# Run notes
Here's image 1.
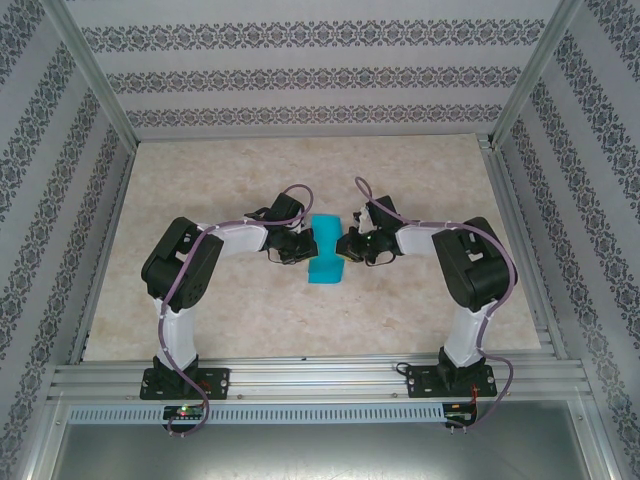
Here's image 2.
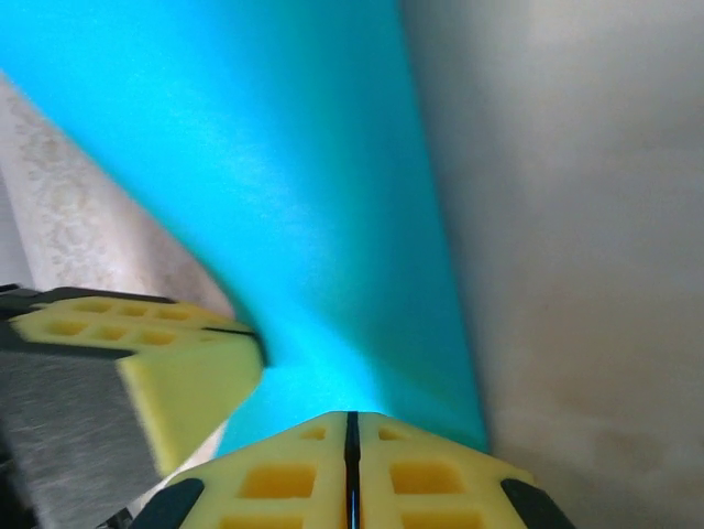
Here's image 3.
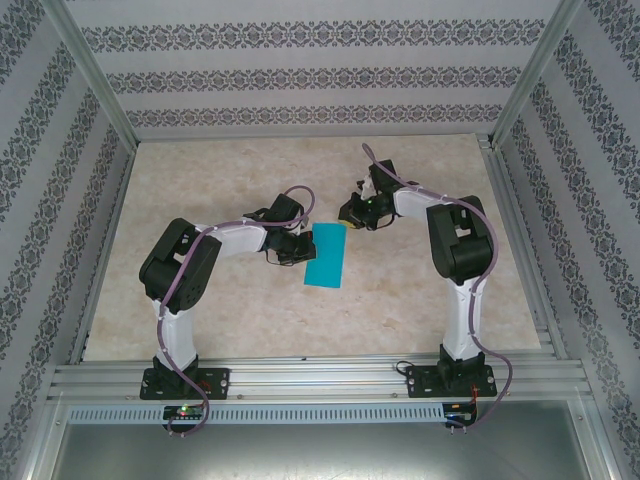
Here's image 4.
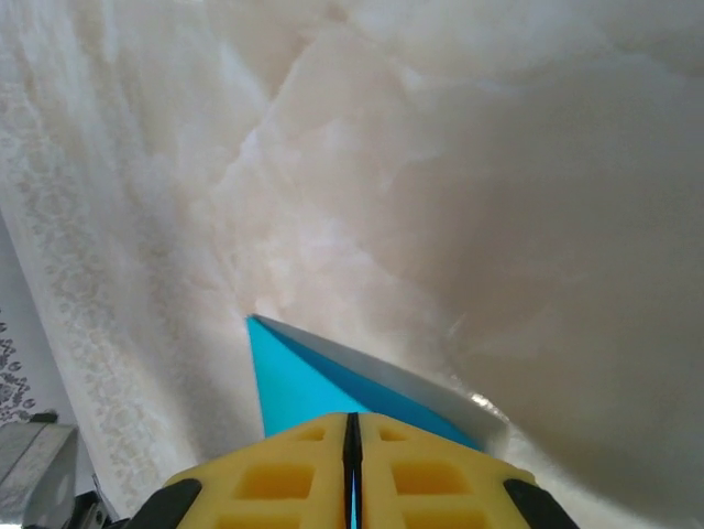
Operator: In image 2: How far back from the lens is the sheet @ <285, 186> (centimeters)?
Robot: Around 8.8 centimeters.
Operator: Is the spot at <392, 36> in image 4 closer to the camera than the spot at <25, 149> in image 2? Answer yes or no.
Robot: Yes.
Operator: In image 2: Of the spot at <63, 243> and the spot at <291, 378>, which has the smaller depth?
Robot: The spot at <291, 378>.
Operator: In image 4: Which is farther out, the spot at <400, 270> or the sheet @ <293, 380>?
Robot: The sheet @ <293, 380>.
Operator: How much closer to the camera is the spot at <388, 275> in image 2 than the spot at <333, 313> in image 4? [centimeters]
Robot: 4.0 centimeters.
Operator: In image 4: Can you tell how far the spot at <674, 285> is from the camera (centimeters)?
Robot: Around 6.2 centimeters.
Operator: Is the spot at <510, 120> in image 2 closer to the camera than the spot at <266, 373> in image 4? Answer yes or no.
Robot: Yes.
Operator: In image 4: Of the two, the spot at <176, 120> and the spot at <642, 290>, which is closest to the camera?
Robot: The spot at <642, 290>.
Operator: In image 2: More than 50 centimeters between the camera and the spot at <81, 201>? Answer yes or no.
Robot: No.
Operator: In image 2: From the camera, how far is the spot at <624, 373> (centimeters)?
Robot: Around 6.1 centimeters.
